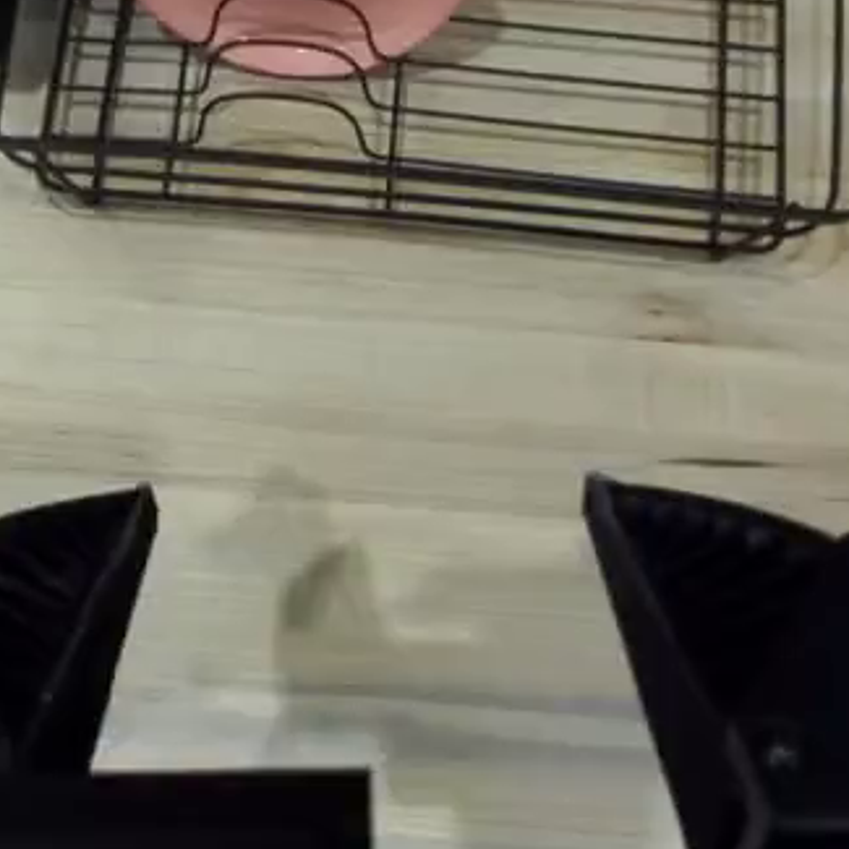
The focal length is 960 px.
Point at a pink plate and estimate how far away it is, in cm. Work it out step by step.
Location: (278, 14)
Edges: (158, 18), (448, 18)
Size in pixels = 448 − 158 = 290 px
Physical size ≈ 14.1 cm
Distance from the camera = focal length × physical size ÷ size in pixels = 960 × 14.1 ÷ 290 = 46.7 cm
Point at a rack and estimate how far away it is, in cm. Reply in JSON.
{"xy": [638, 103], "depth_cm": 49.7}
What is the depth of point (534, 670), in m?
0.44
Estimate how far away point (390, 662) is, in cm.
44.0
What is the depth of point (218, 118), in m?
0.49
